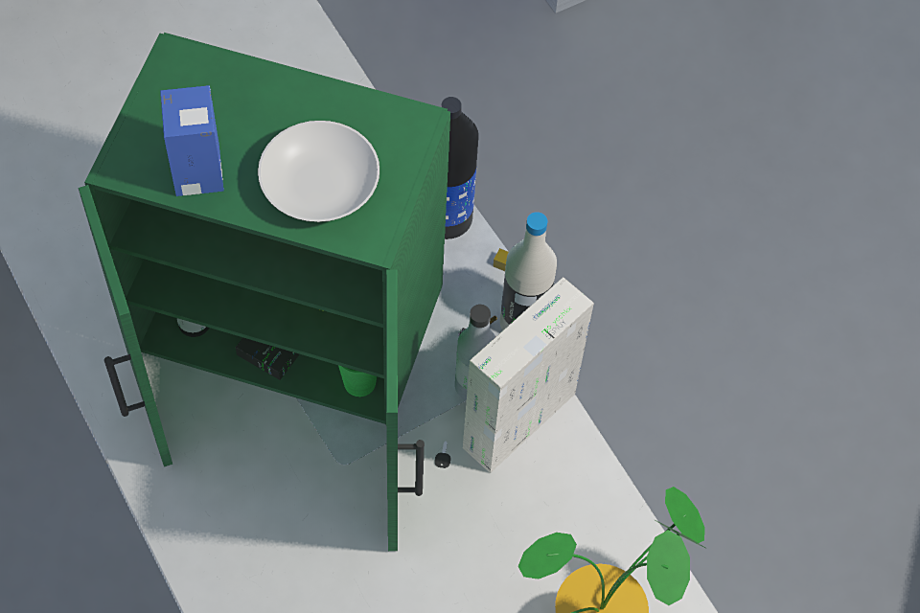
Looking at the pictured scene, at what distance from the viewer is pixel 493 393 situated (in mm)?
2347

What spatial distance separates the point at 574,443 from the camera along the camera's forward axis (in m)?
2.597

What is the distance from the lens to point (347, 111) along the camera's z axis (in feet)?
7.562

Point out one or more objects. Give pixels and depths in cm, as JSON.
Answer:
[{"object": "box", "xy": [525, 374], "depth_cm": 236.1}]

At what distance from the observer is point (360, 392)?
2593 mm

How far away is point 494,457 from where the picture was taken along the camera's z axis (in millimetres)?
2523

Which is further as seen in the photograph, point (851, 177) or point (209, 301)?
point (851, 177)

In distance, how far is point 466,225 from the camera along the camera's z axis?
9.048ft

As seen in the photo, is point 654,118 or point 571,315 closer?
point 571,315

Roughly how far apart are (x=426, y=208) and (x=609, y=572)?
570 millimetres

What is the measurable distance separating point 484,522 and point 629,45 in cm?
160.5

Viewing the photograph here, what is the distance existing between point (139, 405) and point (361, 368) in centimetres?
32.2

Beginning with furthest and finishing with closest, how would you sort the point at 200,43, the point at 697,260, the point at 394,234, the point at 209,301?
the point at 697,260 → the point at 209,301 → the point at 200,43 → the point at 394,234

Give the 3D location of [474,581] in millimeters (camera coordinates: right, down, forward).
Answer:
(22, 404, 2483)

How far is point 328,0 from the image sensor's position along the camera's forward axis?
3.841 meters

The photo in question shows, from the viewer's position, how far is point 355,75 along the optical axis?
115.22 inches

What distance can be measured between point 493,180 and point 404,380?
1.091 meters

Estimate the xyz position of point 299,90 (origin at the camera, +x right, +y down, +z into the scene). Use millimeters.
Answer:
(-220, -296, 2319)
